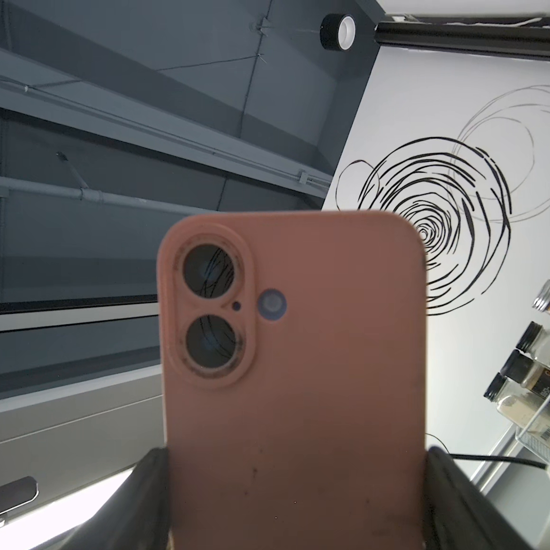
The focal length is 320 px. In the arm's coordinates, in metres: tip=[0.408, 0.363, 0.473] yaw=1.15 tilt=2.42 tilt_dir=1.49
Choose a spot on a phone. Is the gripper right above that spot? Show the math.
Phone: pixel (292, 394)
Where the gripper would land: (328, 508)
Offset right in the image ≈ 0.003 m
Offset up in the image ≈ -0.026 m (as if seen from straight overhead; perspective puts the point's pixel above the landing spot)
Image right, in the arm's axes = (cos(yaw), sin(yaw)) = (cos(1.15), sin(1.15)) = (0.408, 0.913)
Image up, in the arm's axes = (-sin(yaw), cos(yaw)) = (-0.913, 0.408)
Move = offset right × image right + offset up × image up = 0.003 × (0.408, 0.913) + (-0.026) × (-0.913, 0.408) = (0.025, -0.008) m
Goal = tip + move = (0.408, 0.363) + (0.025, -0.008) = (0.433, 0.355) m
Distance to move = √(0.025² + (-0.008)²) = 0.026 m
Lined up (within 0.02 m)? 0.026 ≥ 0.02, so no
